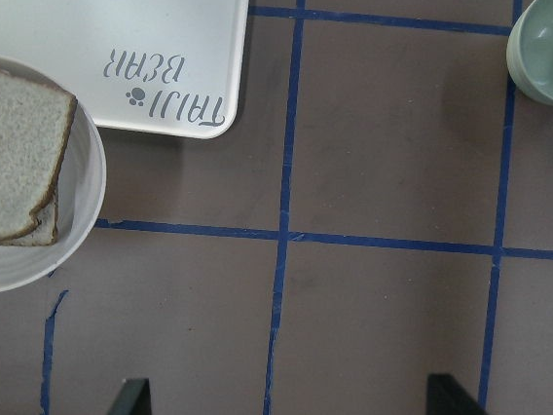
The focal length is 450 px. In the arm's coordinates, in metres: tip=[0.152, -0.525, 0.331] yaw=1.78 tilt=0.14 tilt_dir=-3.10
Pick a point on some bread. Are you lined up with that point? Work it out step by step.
Bread: pixel (4, 125)
Going straight down, the gripper lands at: (258, 284)
Gap right in the picture ~ -0.195 m
Gap up in the picture ~ 0.142 m
Picture right, in the arm's axes = (cos(yaw), sin(yaw)) = (cos(1.78), sin(1.78)) = (-0.208, 0.978)
Picture up, in the arm's axes = (-sin(yaw), cos(yaw)) = (-0.978, -0.208)
Move = gap right * picture right + gap up * picture up = -0.195 * (-0.208, 0.978) + 0.142 * (-0.978, -0.208) = (-0.098, -0.220) m
New position = tip + move = (0.152, -0.525) + (-0.098, -0.220) = (0.054, -0.745) m
Distance to move = sqrt((-0.098)**2 + (-0.220)**2) = 0.241 m
Lined up (within 0.02 m)? 0.241 >= 0.02, so no
